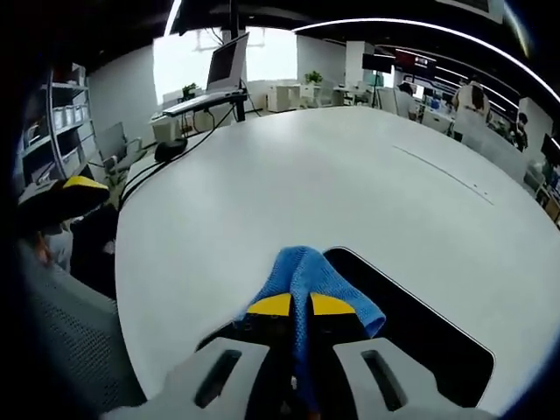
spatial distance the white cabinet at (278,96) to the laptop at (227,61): 387 cm.
